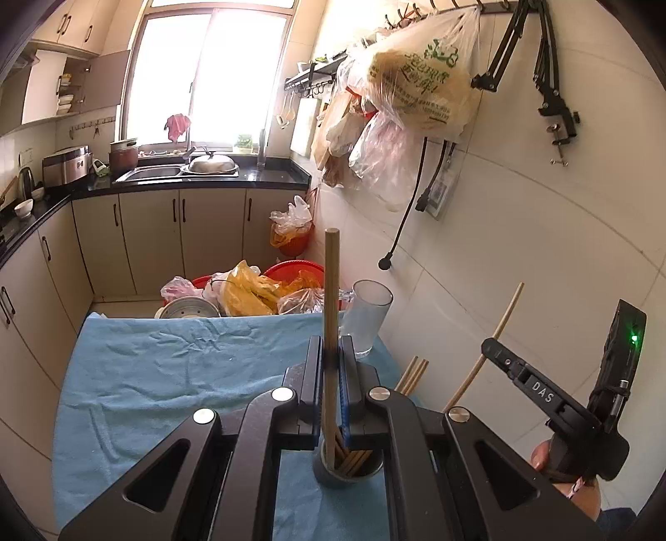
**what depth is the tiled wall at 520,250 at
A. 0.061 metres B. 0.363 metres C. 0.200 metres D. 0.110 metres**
B

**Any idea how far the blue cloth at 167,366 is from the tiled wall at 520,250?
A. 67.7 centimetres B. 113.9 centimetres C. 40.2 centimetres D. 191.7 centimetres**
A

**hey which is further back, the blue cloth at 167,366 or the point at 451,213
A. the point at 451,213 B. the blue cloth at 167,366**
A

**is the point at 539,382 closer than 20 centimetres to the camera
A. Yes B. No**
A

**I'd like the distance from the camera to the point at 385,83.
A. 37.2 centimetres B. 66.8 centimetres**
A

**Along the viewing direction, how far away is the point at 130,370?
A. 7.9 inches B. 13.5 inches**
B

